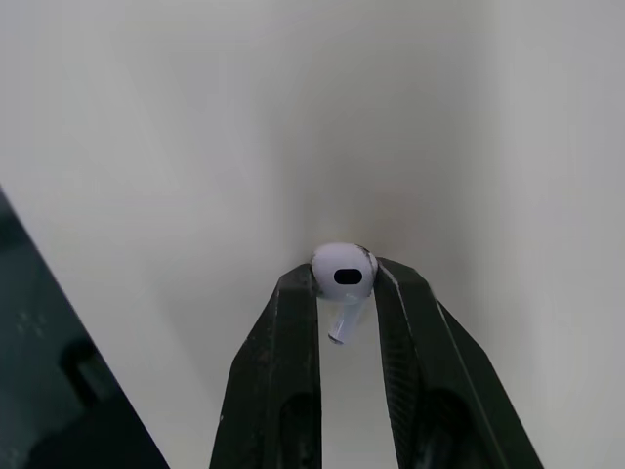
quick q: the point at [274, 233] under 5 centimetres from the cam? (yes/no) No.
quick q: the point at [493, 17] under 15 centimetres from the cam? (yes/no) Yes.
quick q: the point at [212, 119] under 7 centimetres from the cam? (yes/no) No.
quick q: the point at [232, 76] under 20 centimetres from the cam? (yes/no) Yes.
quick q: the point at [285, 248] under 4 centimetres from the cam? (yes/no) No.
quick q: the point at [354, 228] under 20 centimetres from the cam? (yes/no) Yes.
